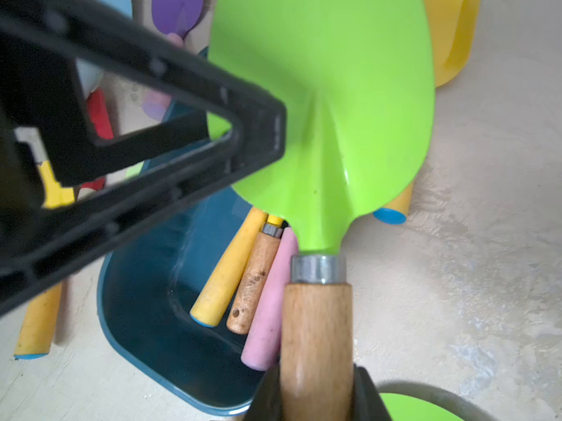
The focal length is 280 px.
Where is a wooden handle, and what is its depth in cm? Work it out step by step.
Position in the image: (316, 364)
Edge pixels: (280, 379), (353, 379)
Apparent span = 353 - 280 = 73 px
Real span: about 2.2 cm
Depth = focal length * real span / apparent span = 280 * 2.2 / 73 = 8.4 cm
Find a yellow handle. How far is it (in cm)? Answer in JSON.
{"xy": [210, 306], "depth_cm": 22.7}
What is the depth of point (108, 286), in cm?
21.4
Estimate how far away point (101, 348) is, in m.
0.286
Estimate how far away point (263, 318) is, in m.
0.205
